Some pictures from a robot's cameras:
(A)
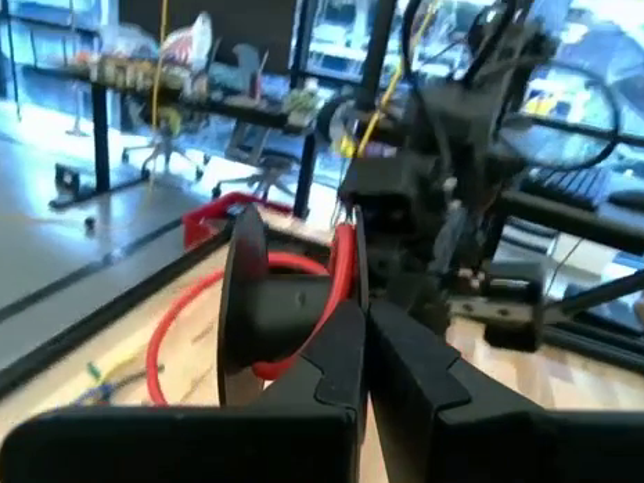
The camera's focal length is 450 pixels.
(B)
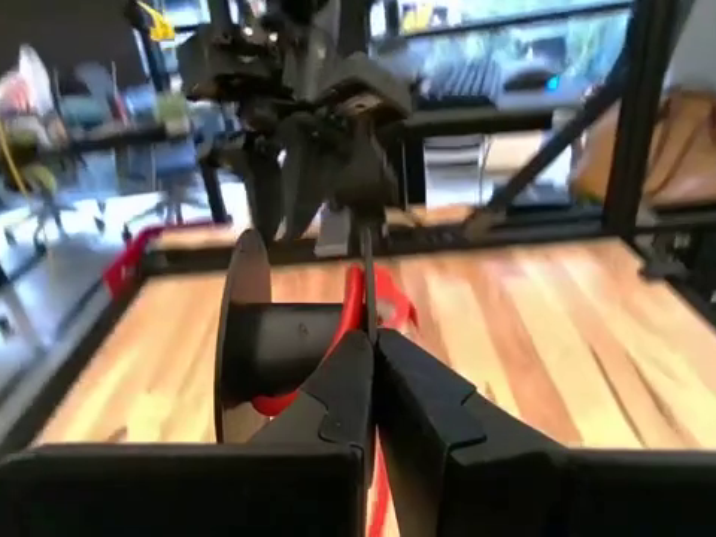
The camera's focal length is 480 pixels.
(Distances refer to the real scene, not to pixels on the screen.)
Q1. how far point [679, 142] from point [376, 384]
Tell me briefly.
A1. Roughly 1466 mm in a straight line.

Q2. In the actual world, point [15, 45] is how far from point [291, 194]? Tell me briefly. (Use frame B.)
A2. Straight line: 3779 mm.

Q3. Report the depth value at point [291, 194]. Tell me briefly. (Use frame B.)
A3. About 319 mm from the camera.

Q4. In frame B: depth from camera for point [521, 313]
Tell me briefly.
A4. Approximately 592 mm.

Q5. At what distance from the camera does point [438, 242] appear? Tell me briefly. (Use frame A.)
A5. Estimated at 290 mm.

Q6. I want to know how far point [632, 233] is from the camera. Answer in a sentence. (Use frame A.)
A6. Its depth is about 872 mm.

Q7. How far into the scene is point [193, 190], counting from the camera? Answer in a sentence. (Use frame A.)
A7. It's 3361 mm away.

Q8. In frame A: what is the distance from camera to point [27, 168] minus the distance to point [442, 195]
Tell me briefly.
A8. About 2917 mm further away.

